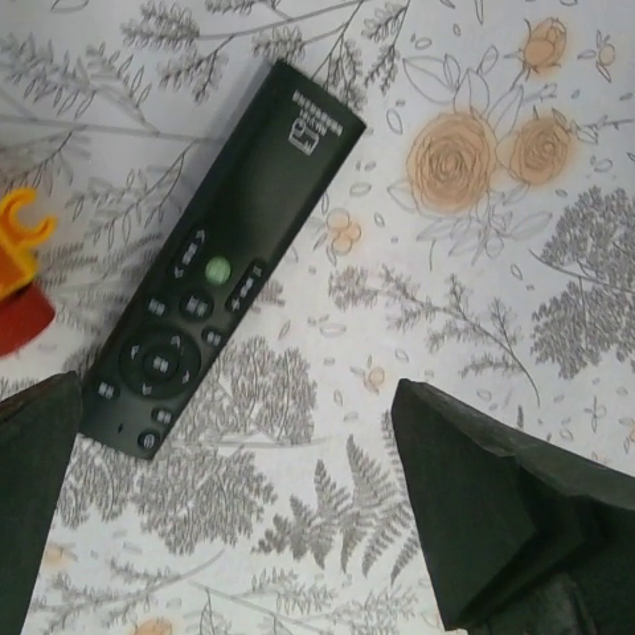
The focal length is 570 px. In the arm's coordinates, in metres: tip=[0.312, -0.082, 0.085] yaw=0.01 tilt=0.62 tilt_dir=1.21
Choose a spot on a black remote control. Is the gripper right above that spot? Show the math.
Black remote control: pixel (295, 135)
Where the gripper would land: (194, 326)
Gap right in the picture ≈ 0.036 m
Gap up in the picture ≈ 0.066 m
Picture right, in the arm's axes = (cos(yaw), sin(yaw)) = (cos(0.01), sin(0.01)) = (1.000, 0.010)
Picture up, in the arm's axes = (-sin(yaw), cos(yaw)) = (-0.010, 1.000)
Move = gap right · picture right + gap up · picture up = 0.036 · (1.000, 0.010) + 0.066 · (-0.010, 1.000) = (0.035, 0.066) m
Goal = tip + move = (0.312, -0.082) + (0.035, 0.066) = (0.347, -0.016) m
Distance to move = √(0.035² + 0.066²) = 0.075 m
Lined up (within 0.02 m)? 0.075 ≥ 0.02, so no
